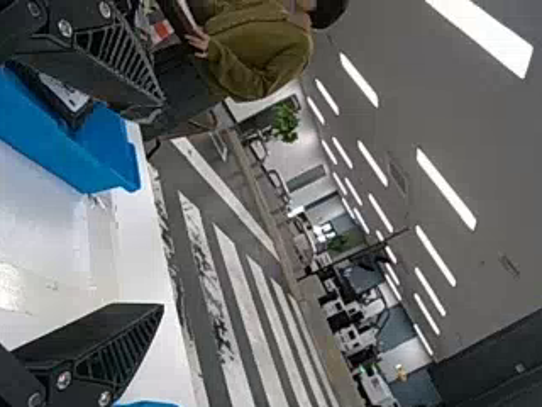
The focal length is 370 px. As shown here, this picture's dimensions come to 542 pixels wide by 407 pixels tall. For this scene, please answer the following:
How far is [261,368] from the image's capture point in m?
3.276

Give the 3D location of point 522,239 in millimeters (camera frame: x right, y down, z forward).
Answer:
(2499, 364, 3475)

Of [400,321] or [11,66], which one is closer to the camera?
[11,66]

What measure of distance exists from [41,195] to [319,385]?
544.3 cm

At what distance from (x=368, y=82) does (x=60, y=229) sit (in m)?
5.525

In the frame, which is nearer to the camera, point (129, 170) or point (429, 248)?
point (129, 170)

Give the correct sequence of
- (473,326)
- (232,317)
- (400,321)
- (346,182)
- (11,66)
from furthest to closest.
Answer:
(400,321), (346,182), (473,326), (232,317), (11,66)

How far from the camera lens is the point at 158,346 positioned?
55.1 cm

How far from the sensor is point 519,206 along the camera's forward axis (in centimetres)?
325.1

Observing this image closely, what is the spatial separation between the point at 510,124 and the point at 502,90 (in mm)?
292

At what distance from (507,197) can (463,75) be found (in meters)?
1.235

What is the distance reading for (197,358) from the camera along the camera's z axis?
2.303 m

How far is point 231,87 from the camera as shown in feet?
5.081

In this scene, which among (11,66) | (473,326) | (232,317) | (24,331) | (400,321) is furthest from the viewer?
(400,321)

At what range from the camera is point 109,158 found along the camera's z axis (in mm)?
617

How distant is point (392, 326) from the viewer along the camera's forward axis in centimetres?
1019.6

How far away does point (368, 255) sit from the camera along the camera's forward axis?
24.200 ft

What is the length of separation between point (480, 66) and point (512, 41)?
64.9 cm

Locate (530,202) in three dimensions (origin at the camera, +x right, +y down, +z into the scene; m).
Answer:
(2.274, -0.006, 3.052)

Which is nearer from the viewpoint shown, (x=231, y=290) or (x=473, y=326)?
(x=231, y=290)

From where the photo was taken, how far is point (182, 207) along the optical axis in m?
3.382

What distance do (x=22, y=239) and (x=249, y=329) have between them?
3.272 meters

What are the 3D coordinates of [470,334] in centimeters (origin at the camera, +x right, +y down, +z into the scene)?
(385.0, 254.6, 684.3)
